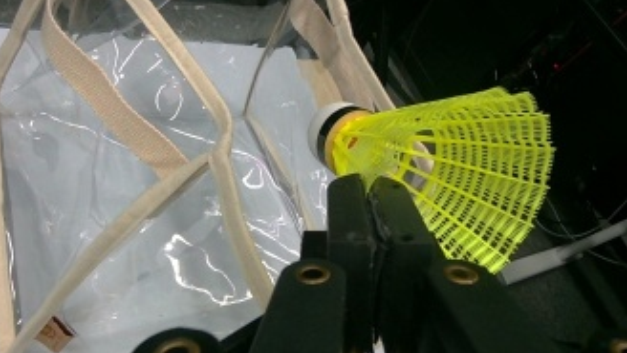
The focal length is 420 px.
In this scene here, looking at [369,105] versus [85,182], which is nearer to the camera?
[369,105]

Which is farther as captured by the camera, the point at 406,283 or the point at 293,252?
the point at 293,252

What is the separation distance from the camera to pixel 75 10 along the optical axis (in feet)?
0.826

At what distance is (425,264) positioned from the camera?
7.6cm

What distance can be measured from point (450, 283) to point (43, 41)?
25.6cm

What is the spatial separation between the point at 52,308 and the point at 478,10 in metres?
1.599

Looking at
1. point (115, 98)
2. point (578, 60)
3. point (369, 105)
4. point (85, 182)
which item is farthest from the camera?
point (578, 60)

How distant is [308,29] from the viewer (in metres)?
0.309

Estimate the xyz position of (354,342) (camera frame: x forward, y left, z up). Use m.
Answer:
(0.080, -0.008, -0.032)

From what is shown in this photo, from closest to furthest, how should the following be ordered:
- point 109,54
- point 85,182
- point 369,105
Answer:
point 369,105, point 85,182, point 109,54

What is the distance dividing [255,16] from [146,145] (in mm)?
177

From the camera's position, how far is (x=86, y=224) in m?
0.333

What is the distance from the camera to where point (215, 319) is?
0.332 m

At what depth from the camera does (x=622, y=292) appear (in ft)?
5.027

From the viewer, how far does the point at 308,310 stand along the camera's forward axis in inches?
2.47

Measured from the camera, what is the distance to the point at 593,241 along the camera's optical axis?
4.515ft

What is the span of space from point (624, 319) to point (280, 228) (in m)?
1.655

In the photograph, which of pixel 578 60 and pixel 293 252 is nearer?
pixel 293 252

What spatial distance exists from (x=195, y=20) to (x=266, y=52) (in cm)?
9.6

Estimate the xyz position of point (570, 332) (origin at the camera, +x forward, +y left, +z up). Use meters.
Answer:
(1.331, -0.855, -0.521)

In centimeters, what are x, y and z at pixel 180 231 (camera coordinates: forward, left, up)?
(35.9, 11.3, -4.8)

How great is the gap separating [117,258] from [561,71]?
177.6 centimetres

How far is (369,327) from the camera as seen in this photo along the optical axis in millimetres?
80
